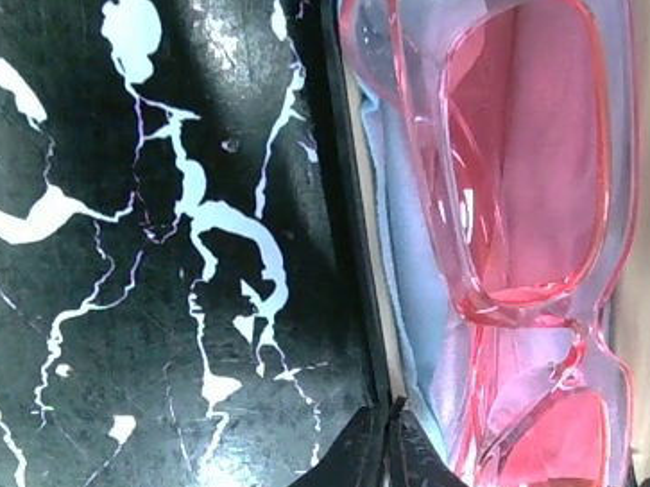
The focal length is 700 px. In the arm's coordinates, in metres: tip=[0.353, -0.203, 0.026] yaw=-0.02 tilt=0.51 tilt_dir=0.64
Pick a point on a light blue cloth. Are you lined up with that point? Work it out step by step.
Light blue cloth: at (428, 326)
Going straight down, the gripper lands at: (357, 384)
Error right in the picture: about 0.005 m
Error up in the picture: about 0.027 m
Picture right, in the arm's axes = (cos(yaw), sin(yaw)) = (cos(-0.02), sin(-0.02)) = (1.000, -0.020)
Picture up, in the arm's axes = (-sin(yaw), cos(yaw)) = (0.020, 1.000)
Move = error right * picture right + error up * picture up = 0.005 * (1.000, -0.020) + 0.027 * (0.020, 1.000) = (0.006, 0.027) m
New position = tip + move = (0.353, -0.203) + (0.006, 0.027) = (0.359, -0.176) m
Length of the move = sqrt(0.006^2 + 0.027^2) = 0.028 m
Lined up (within 0.02 m)? 0.028 >= 0.02, so no
